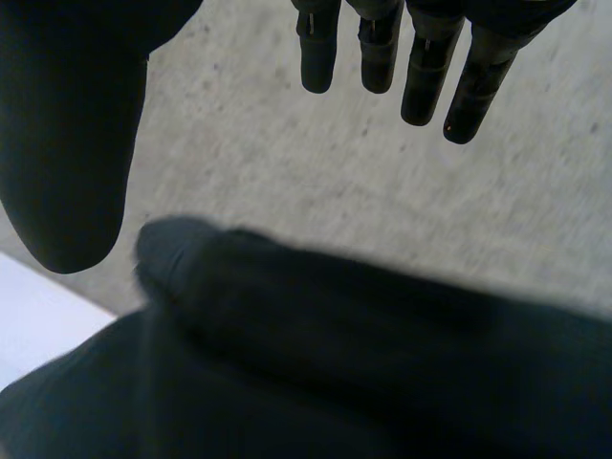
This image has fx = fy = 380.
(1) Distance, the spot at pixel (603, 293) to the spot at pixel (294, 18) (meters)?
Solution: 0.503 metres
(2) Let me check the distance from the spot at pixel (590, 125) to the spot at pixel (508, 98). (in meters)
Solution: 0.094 metres
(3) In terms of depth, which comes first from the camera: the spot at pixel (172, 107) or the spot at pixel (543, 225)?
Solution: the spot at pixel (543, 225)
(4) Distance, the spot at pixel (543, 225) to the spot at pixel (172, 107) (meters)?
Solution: 0.503 metres
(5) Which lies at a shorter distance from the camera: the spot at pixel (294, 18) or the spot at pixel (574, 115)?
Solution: the spot at pixel (574, 115)
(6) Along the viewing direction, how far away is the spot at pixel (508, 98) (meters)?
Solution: 0.444 metres
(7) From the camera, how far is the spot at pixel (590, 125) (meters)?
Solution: 0.426 metres
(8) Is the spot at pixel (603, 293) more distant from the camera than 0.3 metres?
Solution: yes
